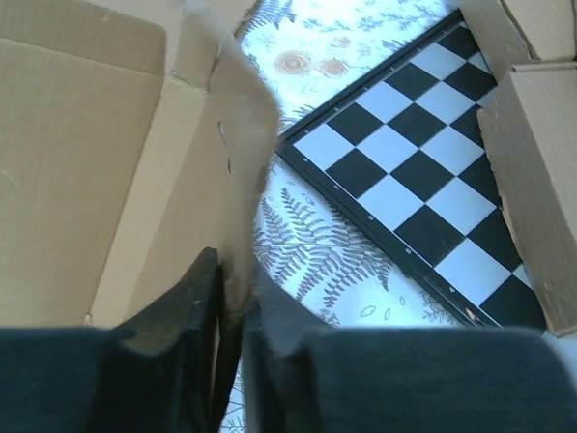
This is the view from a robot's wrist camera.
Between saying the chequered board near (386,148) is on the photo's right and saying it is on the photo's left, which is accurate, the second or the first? The first
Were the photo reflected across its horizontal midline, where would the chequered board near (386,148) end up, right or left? Right
